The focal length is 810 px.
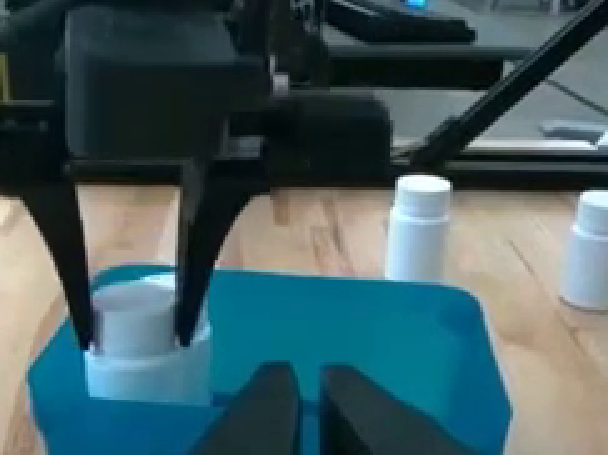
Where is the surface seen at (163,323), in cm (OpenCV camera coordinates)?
(-5.8, 4.0, 32.9)

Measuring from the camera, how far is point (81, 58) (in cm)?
22.2

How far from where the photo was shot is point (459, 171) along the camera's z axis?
2.718 ft

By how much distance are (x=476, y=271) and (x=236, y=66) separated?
428 mm

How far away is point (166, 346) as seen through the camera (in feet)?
1.086

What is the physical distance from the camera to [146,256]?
620 mm

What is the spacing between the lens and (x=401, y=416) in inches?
3.41

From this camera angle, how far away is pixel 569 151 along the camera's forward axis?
0.864 metres

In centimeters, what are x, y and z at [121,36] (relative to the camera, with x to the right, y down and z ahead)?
(-5.4, -5.6, 23.6)

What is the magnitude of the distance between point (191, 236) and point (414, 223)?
26.3cm

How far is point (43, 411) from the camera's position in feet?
1.032

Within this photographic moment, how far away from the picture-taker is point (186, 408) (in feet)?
1.014

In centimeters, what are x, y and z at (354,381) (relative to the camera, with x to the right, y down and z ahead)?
(0.6, 1.9, 10.0)

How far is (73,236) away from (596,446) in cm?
28.3

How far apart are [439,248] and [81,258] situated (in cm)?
31.3

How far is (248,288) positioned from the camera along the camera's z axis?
412 millimetres

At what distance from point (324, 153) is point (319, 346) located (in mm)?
151
